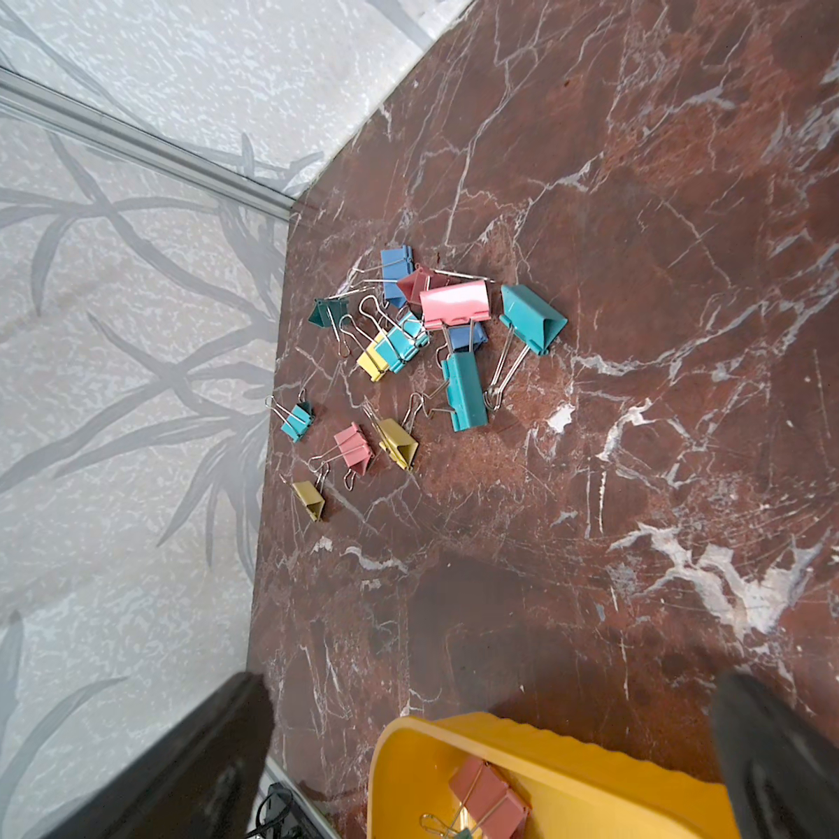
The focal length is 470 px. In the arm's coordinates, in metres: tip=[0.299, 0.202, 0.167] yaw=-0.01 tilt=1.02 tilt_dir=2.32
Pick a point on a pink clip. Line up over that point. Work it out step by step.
Pink clip: at (488, 796)
Spot straight below the gripper: (774, 605)
Offset right in the picture ≈ -0.159 m
Offset up in the picture ≈ -0.118 m
Picture right, in the arm's axes = (cos(yaw), sin(yaw)) = (cos(-0.01), sin(-0.01)) = (1.000, -0.010)
Picture up, in the arm's axes = (-sin(yaw), cos(yaw)) = (0.010, 1.000)
Move = offset right * picture right + offset up * picture up = -0.159 * (1.000, -0.010) + (-0.118) * (0.010, 1.000) = (-0.160, -0.116) m
Target = tip + move = (0.299, 0.202) + (-0.160, -0.116) = (0.139, 0.086) m
Distance to move = sqrt((-0.160)^2 + (-0.116)^2) = 0.198 m
Already lined up (within 0.02 m)? 0.198 >= 0.02, so no
